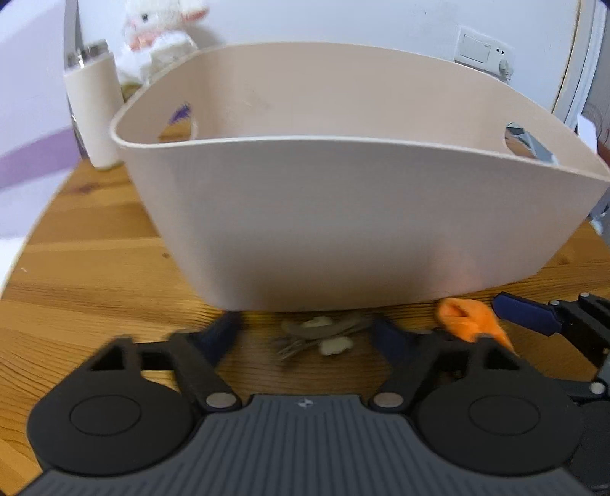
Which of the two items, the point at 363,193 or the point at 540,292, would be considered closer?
the point at 363,193

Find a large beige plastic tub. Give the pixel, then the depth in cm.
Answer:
[343,213], 9.1 cm

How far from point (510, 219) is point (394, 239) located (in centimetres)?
5.6

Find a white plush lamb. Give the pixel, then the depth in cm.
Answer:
(160, 34), 30.0 cm

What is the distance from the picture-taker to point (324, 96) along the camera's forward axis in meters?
0.241

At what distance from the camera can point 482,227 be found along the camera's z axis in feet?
0.336

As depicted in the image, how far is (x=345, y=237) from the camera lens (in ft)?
0.330

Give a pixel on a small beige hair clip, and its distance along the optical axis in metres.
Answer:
[324,336], 0.150 metres

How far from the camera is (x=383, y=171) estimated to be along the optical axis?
76mm

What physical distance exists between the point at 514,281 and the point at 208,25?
590mm

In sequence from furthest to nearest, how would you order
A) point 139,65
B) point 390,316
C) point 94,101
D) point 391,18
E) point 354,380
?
point 391,18, point 139,65, point 94,101, point 390,316, point 354,380

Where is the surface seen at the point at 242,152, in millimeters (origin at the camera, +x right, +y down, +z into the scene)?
(-16, -24, 68)

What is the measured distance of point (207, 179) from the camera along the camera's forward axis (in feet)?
0.249

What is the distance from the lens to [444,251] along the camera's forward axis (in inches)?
4.52

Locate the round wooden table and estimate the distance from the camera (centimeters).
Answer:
(88,260), 18.5 centimeters

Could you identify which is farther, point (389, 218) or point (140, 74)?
point (140, 74)

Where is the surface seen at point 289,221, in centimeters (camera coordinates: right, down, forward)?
(-0.5, -0.8, 9.1)

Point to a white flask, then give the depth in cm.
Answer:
[95, 114], 22.3 cm

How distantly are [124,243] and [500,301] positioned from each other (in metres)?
0.286

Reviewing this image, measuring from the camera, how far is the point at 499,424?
4.2cm

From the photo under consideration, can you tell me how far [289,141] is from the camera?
6.7cm

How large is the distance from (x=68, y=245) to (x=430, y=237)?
0.932ft
